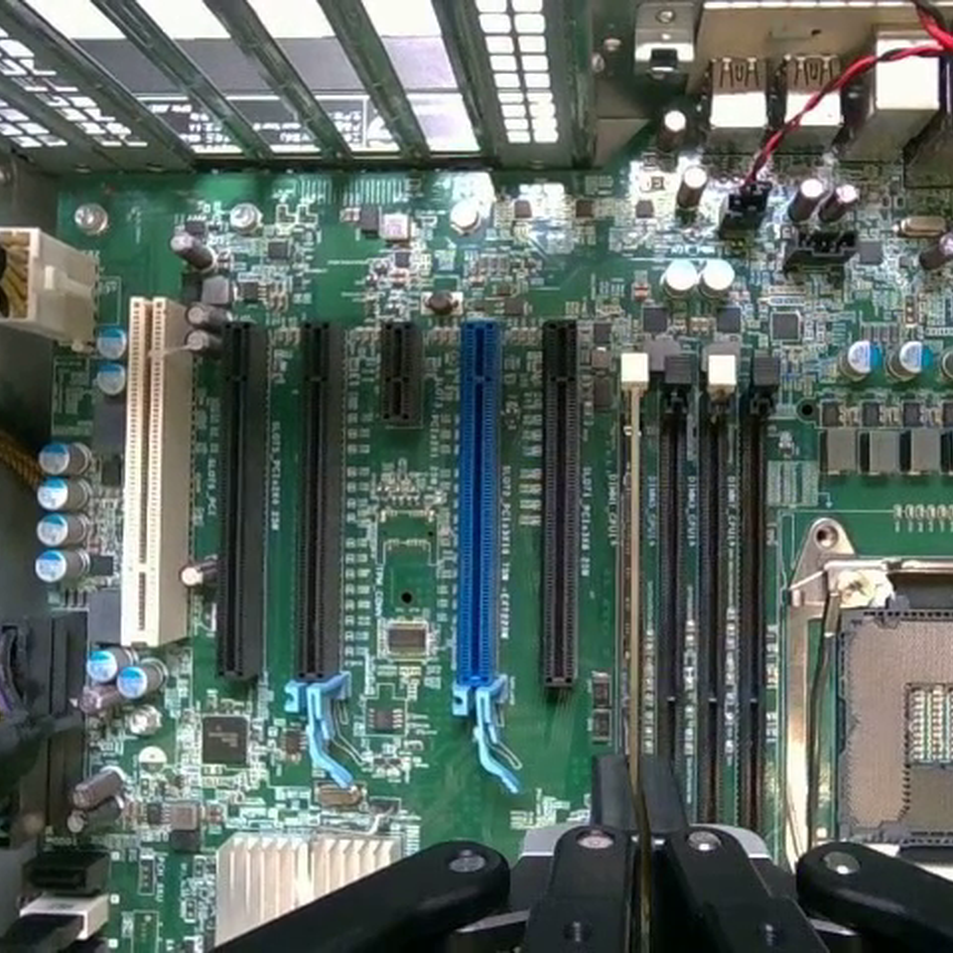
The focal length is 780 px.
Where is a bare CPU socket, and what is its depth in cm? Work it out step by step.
Location: (938, 717)
Opposite edges: (937, 843), (942, 613)
Apparent size = √((942 − 937)² + (843 − 613)²) = 230 px
Real size ≈ 5.8 cm
Distance = focal length × real size ÷ apparent size = 780 × 5.8 ÷ 230 = 19.7 cm
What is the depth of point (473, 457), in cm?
19.6
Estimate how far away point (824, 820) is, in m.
0.197
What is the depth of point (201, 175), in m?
0.208
